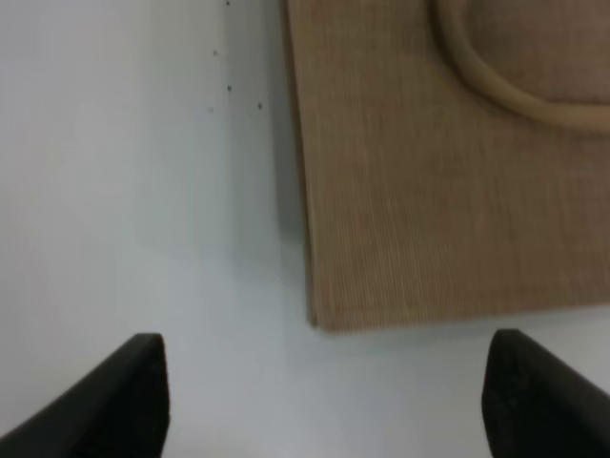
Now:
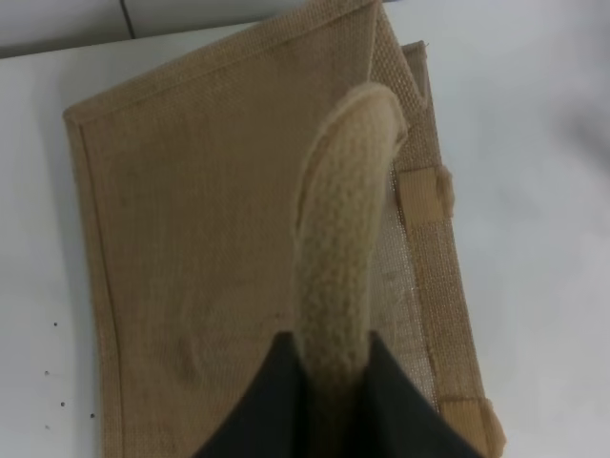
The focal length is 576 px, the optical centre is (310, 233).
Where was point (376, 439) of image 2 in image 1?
on the gripper
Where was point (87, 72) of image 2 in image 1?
out of view
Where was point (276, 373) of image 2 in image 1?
on the gripper
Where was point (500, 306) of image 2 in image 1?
out of view
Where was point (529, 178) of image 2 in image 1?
out of view
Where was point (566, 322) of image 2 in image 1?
out of view
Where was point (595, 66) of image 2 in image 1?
out of view
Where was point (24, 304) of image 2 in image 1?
out of view
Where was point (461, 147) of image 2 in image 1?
out of view
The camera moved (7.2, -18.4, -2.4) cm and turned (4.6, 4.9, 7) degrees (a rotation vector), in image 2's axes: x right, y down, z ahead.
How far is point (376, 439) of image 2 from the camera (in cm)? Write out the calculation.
In image 1: it moves with the camera, so can't triangulate
Depth by eye ≈ 8.5 cm
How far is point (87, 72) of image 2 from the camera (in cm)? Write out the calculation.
In image 1: out of view, so can't triangulate
Depth by eye ≈ 38.3 cm
